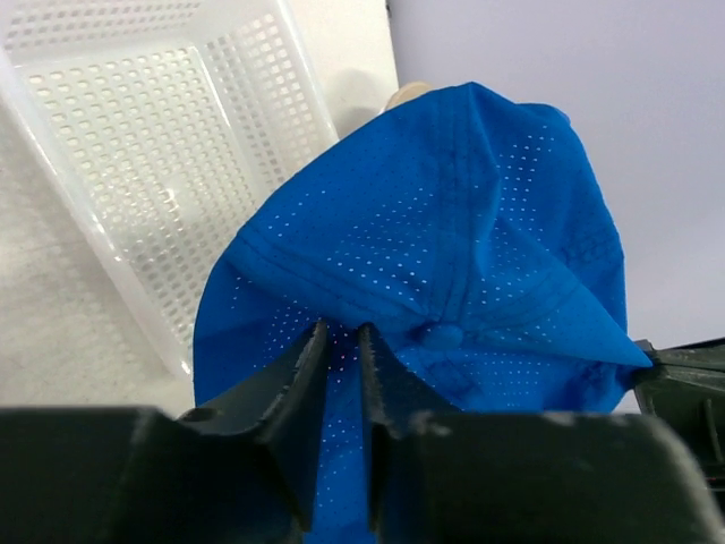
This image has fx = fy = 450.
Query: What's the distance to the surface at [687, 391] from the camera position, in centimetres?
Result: 17.9 cm.
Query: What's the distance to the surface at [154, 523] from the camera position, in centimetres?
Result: 3.4 cm.
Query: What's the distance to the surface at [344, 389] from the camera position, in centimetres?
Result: 14.4 cm.
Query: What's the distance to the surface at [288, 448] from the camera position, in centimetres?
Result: 7.2 cm.
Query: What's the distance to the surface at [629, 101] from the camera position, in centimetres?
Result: 65.4 cm.
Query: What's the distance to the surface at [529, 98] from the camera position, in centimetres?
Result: 72.9 cm.
